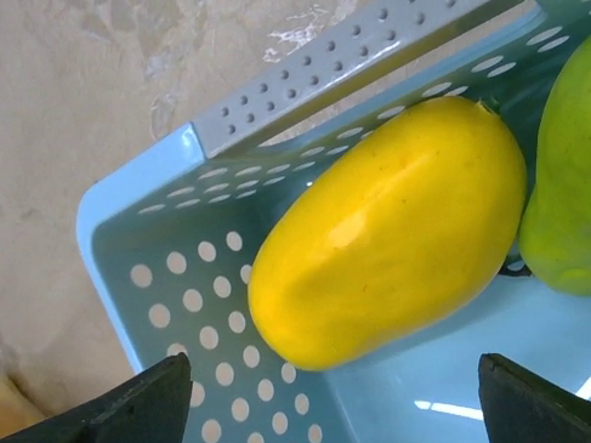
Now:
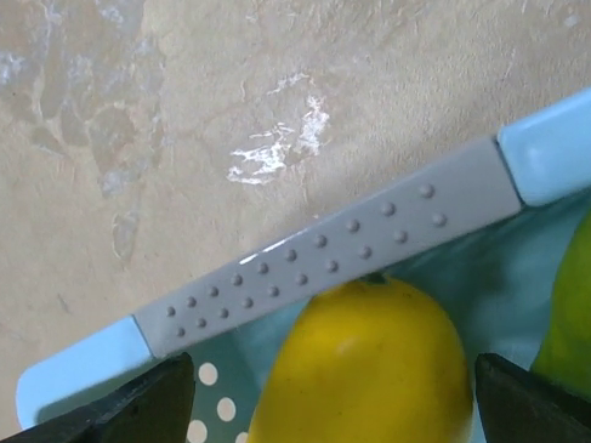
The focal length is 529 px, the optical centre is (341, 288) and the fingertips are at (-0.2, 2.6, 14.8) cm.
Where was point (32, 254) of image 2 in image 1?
[72, 140]
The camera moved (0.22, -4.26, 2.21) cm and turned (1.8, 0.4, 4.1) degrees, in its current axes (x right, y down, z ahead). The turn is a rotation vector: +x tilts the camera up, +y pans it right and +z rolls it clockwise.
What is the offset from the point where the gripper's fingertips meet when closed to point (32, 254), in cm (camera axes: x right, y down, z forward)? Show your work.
Same point in image 1: (72, 140)
Lens distortion: small
Without the rotation = (72, 140) rotated by (-1.8, -0.4, -4.1) degrees = (60, 177)
Disparity in y = 177 − 254 = -77 px
Pixels from centre = 177 − 288 = -111 px
Depth = (focal length × move down − pixels from centre × move ahead) / disparity = (529 × (-4.26) − (-111) × 2.21) / (-77) = (-2253.54 − (-245.31)) / (-77) = -2008.23 / (-77) = 26.1 cm
Right of the camera ≈ -15.5 cm
Down from the camera ≈ -1.7 cm
Offset = (right, down, depth) − fingertips = (-15.5, -1.7, 26.1) − (-0.2, 2.6, 14.8) = (-15.3, -4.3, 11.3) cm
Between the fingers? no
